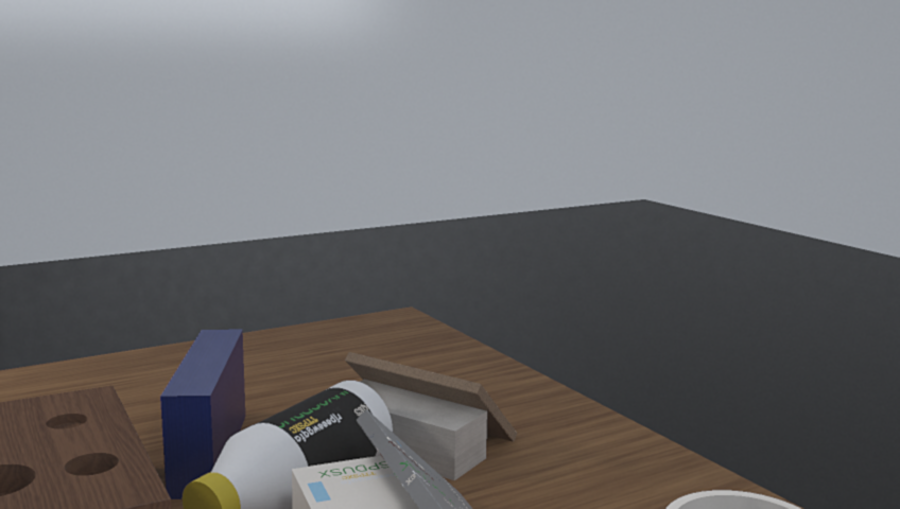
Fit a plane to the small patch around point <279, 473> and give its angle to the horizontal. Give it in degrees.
Approximately 67 deg.
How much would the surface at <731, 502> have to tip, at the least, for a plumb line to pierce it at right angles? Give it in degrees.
Approximately 90 deg.
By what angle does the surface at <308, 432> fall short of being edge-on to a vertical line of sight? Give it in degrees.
Approximately 54 deg.
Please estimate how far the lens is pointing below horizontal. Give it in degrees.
Approximately 13 deg.
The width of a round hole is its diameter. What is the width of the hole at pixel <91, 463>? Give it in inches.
Approximately 1.0 inches.
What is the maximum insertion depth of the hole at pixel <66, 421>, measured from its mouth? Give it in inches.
Approximately 0.2 inches.
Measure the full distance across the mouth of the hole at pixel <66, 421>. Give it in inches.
Approximately 0.9 inches.
